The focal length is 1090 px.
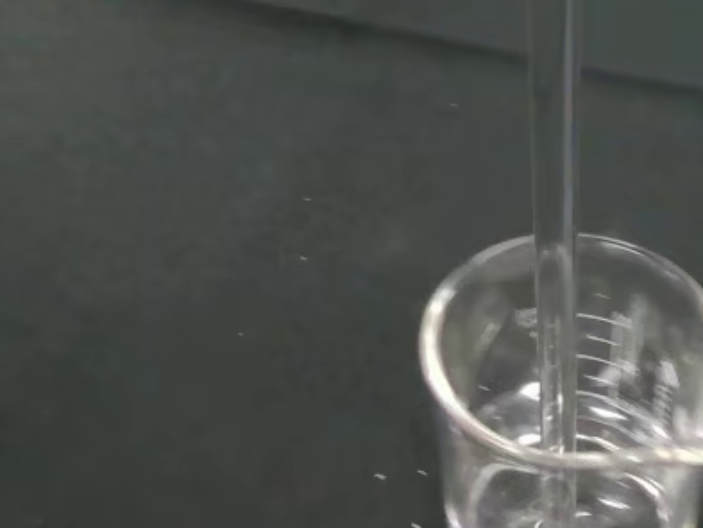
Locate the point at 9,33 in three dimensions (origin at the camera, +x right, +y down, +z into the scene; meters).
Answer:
(-0.162, -0.110, 0.531)

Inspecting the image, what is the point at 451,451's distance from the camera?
0.265 metres

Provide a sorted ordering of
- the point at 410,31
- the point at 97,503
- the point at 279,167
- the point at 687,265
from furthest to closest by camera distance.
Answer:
1. the point at 410,31
2. the point at 279,167
3. the point at 687,265
4. the point at 97,503

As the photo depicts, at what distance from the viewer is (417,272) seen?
393 mm

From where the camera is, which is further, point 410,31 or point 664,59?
point 410,31

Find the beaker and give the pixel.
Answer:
[582,460]

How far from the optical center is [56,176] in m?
0.455

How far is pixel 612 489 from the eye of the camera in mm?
297

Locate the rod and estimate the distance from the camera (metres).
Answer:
[550,174], 0.415 metres

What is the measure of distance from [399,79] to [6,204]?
17.0 centimetres

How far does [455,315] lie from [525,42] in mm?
250

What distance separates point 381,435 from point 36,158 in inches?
8.18

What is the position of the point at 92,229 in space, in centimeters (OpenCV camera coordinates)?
(-10.1, -1.3, 43.0)

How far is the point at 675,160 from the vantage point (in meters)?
0.416

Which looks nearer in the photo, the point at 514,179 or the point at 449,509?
the point at 449,509

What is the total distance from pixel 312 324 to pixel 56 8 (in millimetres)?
252

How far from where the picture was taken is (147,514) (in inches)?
13.35

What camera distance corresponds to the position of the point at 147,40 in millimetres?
513

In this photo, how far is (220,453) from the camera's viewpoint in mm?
351
